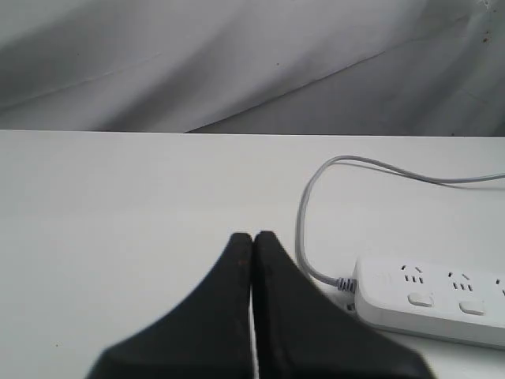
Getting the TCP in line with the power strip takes 13.6 centimeters right and 14.1 centimeters down.
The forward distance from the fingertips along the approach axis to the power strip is 16.8 centimeters.
